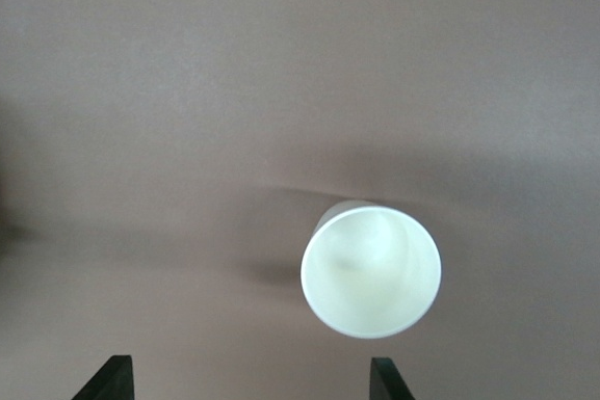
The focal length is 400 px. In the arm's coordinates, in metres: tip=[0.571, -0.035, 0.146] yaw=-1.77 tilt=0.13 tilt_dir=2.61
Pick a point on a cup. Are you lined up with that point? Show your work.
Cup: pixel (371, 266)
Where the gripper would land: (271, 265)
Offset right in the image ≈ 0.076 m
Offset up in the image ≈ 0.000 m
Image right, in the arm's axes = (cos(yaw), sin(yaw)) = (cos(-1.77), sin(-1.77)) = (-0.198, -0.980)
Image up, in the arm's axes = (-sin(yaw), cos(yaw)) = (0.980, -0.198)
Move = offset right × image right + offset up × image up = 0.076 × (-0.198, -0.980) + 0.000 × (0.980, -0.198) = (-0.015, -0.074) m
New position = tip + move = (0.571, -0.035) + (-0.015, -0.074) = (0.556, -0.109) m
Distance to move = √((-0.015)² + (-0.074)²) = 0.076 m
Lined up (within 0.02 m)? 0.076 ≥ 0.02, so no
